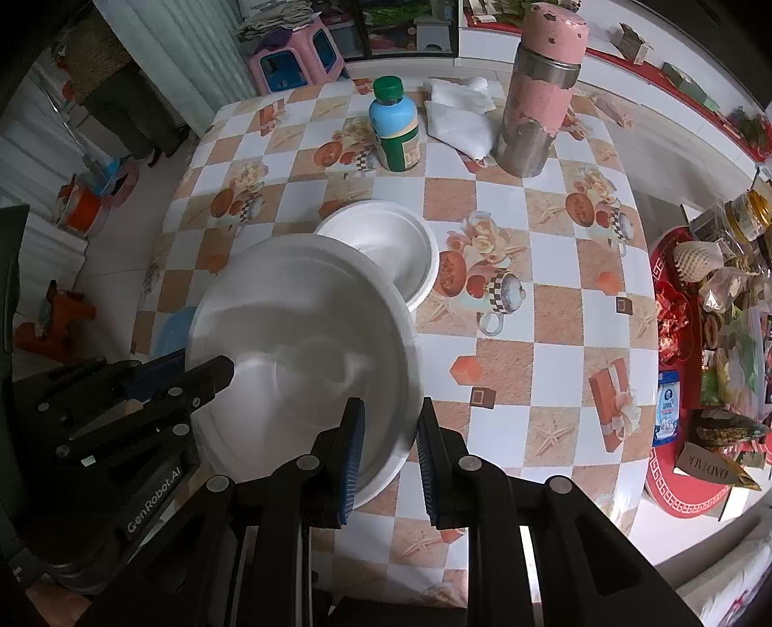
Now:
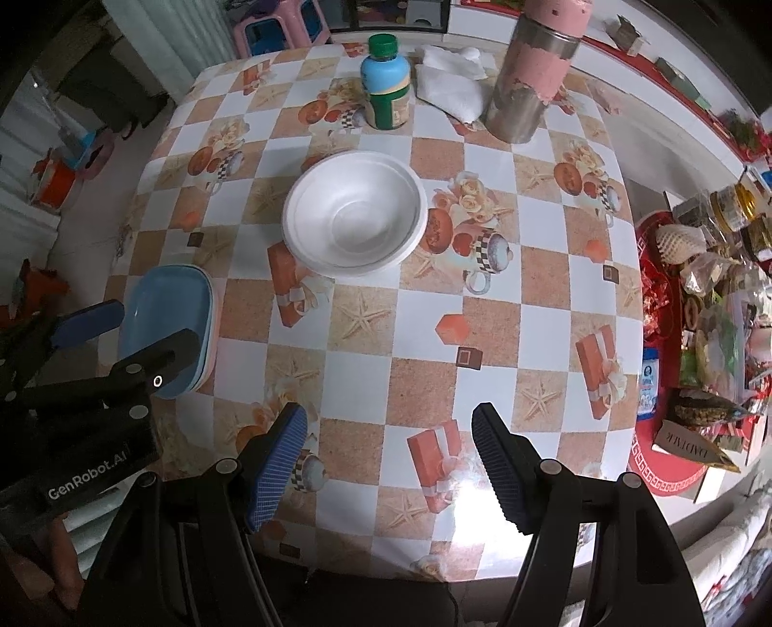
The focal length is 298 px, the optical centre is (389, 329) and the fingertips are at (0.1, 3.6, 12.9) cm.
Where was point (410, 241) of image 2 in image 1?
[424, 287]
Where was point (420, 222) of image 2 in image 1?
[431, 268]
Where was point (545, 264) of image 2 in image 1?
[558, 301]
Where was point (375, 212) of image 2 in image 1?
[388, 261]
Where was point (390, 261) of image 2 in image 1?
[406, 307]
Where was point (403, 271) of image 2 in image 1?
[418, 315]
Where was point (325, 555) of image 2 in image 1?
[340, 581]
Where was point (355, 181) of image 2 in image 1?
[369, 230]
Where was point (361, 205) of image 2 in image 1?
[376, 254]
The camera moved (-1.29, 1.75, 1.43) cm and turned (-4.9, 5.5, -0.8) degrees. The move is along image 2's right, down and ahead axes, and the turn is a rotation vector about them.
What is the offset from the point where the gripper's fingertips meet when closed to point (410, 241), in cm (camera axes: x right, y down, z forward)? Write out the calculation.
In image 1: (424, 287)
Lens distortion: too large to triangulate
Depth by eye ≈ 24.4 cm
Right of the camera ≈ 1.8 cm
Down from the camera ≈ -7.5 cm
Offset = (right, down, depth) − fingertips = (1.8, -7.5, 24.4) − (0.1, 3.6, 12.9) = (1.7, -11.1, 11.5) cm
Would the fingertips close on that exact spot? no
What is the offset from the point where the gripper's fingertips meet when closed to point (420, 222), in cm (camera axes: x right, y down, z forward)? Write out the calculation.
In image 1: (431, 268)
Lens distortion: too large to triangulate
Depth by eye ≈ 24.4 cm
Right of the camera ≈ 2.7 cm
Down from the camera ≈ -9.3 cm
Offset = (right, down, depth) − fingertips = (2.7, -9.3, 24.4) − (0.1, 3.6, 12.9) = (2.6, -12.9, 11.5) cm
Would the fingertips close on that exact spot? no
